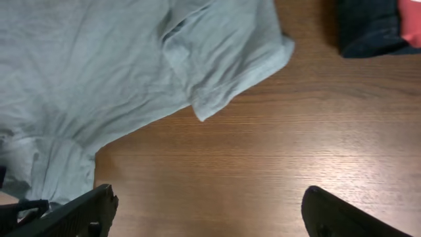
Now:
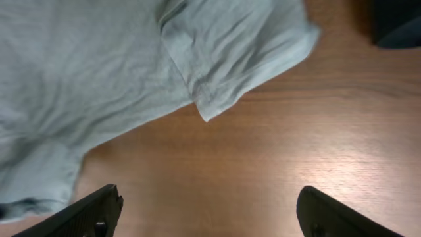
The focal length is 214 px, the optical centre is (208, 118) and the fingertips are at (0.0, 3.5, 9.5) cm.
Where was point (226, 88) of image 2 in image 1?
[218, 92]
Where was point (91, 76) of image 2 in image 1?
[101, 84]
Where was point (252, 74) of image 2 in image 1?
[240, 80]
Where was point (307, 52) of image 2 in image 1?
[285, 61]
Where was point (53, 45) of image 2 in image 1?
[69, 59]
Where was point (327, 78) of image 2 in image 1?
[303, 82]
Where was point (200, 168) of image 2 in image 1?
[198, 164]
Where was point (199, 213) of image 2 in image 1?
[199, 206]
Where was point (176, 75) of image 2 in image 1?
[176, 82]
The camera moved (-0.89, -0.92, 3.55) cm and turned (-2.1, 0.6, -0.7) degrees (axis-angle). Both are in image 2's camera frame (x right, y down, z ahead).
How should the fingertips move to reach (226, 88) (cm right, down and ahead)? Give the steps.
Same point in image 1: (218, 92)
Lens distortion: small
Without the rotation = (218, 92) rotated by (2.1, -0.6, 0.7) degrees = (216, 84)
Parallax in x = 216 - 226 = -10 px
Pixels from centre = 216 - 208 = 8 px
Depth = (focal length * move right - pixels from centre * move ahead) / parallax = (214 * (-0.89) - 8 * 3.55) / (-10) = (-190.46 - 28.4) / (-10) = -218.86 / (-10) = 21.9 cm
Right of the camera = (x - centre x) * depth / focal length = (226 - 208) * 21.9 / 214 = 1.8 cm
Down from the camera = (y - centre y) * depth / focal length = (88 - 118) * 21.9 / 214 = -3.1 cm
From the fingertips = (right, down, depth) - fingertips = (1.8, -3.1, 21.9) - (0.0, 3.5, 9.5) = (1.8, -6.6, 12.4) cm
Between the fingers? no
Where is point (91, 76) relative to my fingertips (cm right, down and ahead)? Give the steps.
Same point in image 1: (101, 84)
Lens distortion: small
Without the rotation = (101, 84) rotated by (2.1, -0.6, 0.7) degrees = (98, 74)
Parallax in x = 98 - 91 = 7 px, too small to triangulate
Depth by eye: about 24.7 cm
Right of the camera: about -13.7 cm
Down from the camera: about -4.8 cm
From the fingertips = (right, down, depth) - fingertips = (-13.7, -4.8, 24.7) - (0.0, 3.5, 9.5) = (-13.7, -8.3, 15.2) cm
Between the fingers? no
